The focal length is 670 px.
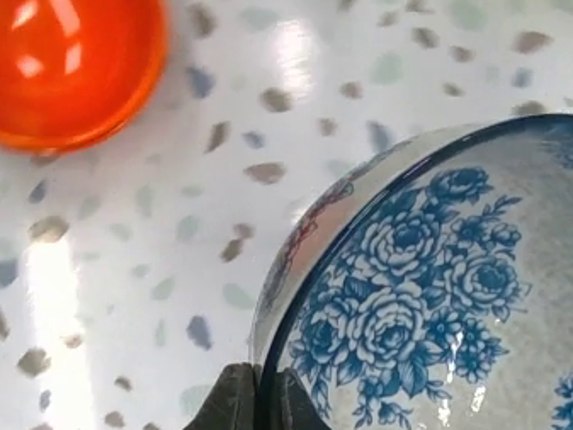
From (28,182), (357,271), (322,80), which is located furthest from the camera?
(322,80)

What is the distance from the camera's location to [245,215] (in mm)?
368

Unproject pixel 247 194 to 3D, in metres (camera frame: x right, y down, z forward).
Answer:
(-0.021, -0.010, 0.369)

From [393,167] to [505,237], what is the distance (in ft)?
0.158

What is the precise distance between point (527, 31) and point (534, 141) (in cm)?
27.2

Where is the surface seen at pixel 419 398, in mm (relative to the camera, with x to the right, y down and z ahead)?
(35, 49, 174)

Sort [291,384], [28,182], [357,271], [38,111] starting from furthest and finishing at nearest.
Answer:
1. [28,182]
2. [38,111]
3. [357,271]
4. [291,384]

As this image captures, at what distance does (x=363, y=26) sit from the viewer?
384 mm

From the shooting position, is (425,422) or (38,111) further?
(38,111)

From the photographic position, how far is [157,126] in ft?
1.196

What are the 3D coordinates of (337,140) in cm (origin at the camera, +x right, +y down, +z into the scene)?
(2.8, -4.0, 37.7)

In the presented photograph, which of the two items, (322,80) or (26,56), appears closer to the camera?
(26,56)

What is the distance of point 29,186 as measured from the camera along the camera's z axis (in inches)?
13.91

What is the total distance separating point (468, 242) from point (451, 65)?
9.59 inches

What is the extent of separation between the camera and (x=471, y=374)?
0.178m

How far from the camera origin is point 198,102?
1.209 feet

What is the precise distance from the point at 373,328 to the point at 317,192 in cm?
21.2

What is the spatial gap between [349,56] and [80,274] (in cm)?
18.8

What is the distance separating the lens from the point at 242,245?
1.201 ft

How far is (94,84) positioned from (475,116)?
0.682 feet

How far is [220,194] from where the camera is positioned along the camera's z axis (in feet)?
1.203

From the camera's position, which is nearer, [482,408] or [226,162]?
[482,408]

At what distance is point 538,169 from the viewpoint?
15.8 centimetres
